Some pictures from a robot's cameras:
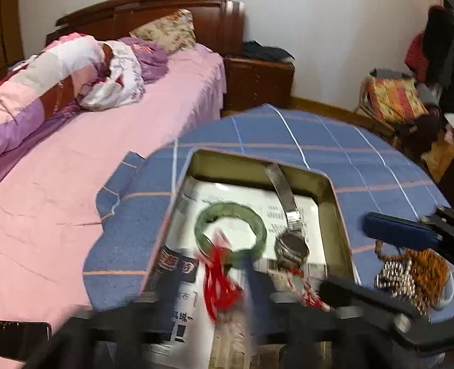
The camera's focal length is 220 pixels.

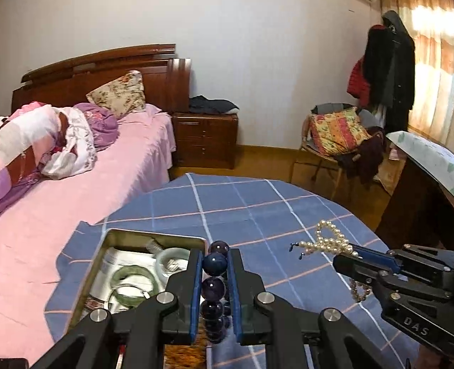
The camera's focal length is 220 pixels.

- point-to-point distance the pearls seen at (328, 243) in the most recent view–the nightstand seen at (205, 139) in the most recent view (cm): 163.5
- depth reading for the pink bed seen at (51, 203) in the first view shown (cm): 37.4
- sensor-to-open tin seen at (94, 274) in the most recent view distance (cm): 22.2
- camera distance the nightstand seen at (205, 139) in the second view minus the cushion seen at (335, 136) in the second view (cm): 36.7
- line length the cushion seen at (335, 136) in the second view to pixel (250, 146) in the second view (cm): 100.6
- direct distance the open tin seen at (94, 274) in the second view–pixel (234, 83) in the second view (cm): 199.4
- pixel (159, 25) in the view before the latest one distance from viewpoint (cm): 124.4
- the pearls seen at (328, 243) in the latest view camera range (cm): 17.4
